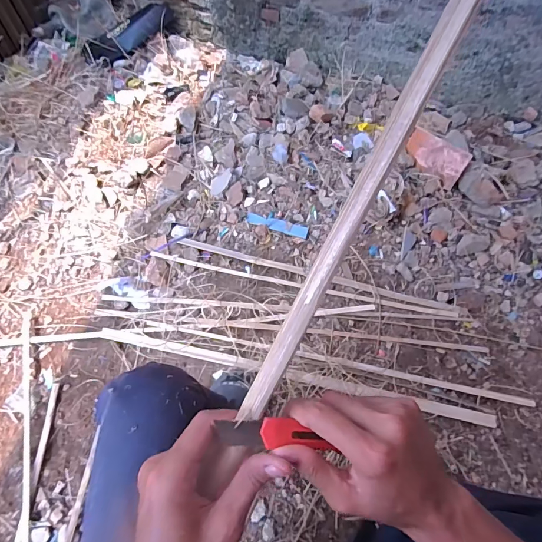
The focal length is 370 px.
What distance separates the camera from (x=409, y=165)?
1196 mm

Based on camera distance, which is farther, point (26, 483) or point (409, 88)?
point (26, 483)

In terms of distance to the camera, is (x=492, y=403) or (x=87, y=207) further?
(x=87, y=207)

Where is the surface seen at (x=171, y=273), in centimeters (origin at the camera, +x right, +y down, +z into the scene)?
(-27.3, 0.6, 101.7)

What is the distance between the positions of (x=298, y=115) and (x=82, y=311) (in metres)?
0.923

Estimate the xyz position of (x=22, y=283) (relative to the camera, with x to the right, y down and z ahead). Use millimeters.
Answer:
(-699, 36, 1040)

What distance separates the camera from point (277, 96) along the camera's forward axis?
1.360m

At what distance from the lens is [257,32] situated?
4.636 ft

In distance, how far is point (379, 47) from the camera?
4.366 ft

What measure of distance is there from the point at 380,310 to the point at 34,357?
0.912 m

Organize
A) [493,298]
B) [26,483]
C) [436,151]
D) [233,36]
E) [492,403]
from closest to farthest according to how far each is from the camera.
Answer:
1. [26,483]
2. [492,403]
3. [493,298]
4. [436,151]
5. [233,36]

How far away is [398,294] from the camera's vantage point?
1047 mm

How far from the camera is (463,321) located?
1.010 metres

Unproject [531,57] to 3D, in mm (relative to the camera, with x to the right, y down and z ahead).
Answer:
(850, -696, 1205)

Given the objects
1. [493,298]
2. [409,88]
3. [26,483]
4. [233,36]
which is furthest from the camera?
[233,36]

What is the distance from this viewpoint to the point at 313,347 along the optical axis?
3.149 ft

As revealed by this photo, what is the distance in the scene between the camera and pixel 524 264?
1089mm

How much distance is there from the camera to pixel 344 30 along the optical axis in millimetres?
1331

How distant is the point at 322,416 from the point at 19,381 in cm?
93.2

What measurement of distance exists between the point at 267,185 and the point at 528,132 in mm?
968

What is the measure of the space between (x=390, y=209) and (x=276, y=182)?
363 mm

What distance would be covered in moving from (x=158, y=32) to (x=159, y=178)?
2.271ft

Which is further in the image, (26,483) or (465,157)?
(465,157)
